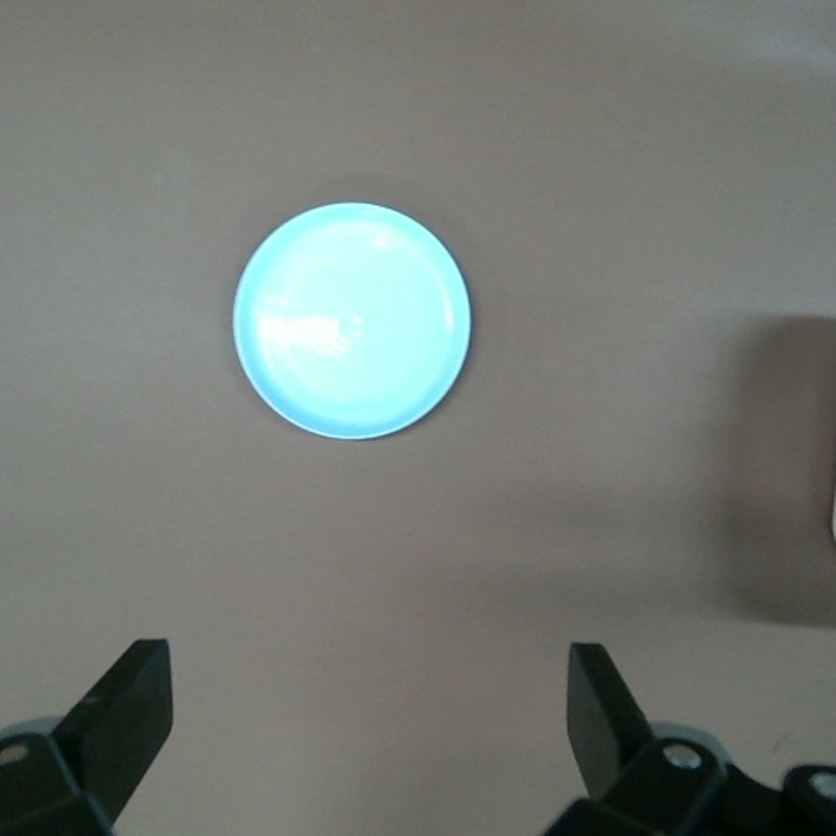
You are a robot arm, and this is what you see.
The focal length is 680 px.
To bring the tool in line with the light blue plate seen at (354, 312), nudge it left.
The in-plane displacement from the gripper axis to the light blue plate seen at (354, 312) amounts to 36 millimetres to the left and 119 millimetres up.
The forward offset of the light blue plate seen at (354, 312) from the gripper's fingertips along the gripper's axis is 389 millimetres.
